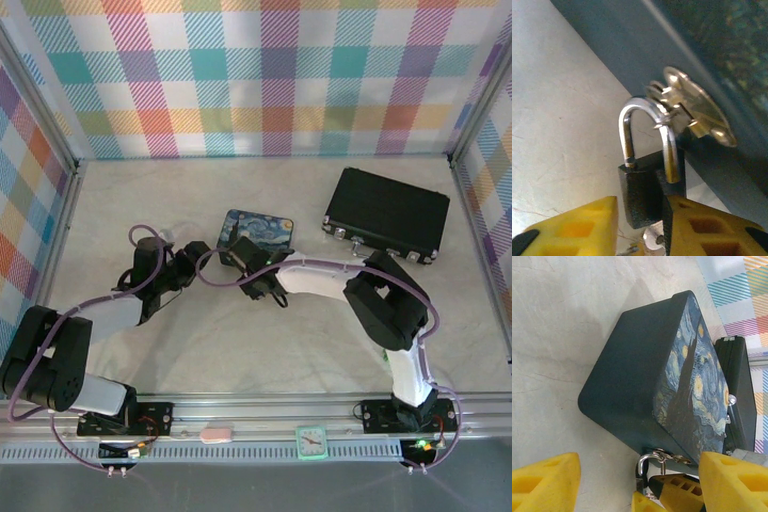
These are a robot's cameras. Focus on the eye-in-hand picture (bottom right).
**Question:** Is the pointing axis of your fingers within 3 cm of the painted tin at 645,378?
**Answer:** Yes

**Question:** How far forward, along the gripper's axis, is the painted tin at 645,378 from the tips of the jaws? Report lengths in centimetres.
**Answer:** Approx. 6.4 cm

